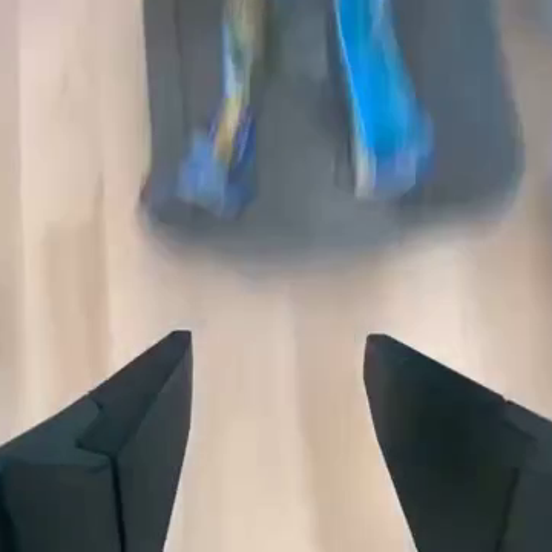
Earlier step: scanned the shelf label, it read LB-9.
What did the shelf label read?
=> LB-9
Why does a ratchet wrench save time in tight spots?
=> It keeps turning the fastener through short back-and-forth swings without being lifted off and reset.
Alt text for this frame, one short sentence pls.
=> Blurry wrist-camera view of two bluish items on a dark grey surface, with black gripper fingers over pale wood.
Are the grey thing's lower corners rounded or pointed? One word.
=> Rounded
What about the dark bin located at (x=324, y=123), within 9 cm of the jaw tips? True or false?
=> False.
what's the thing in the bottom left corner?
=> A black gripper finger
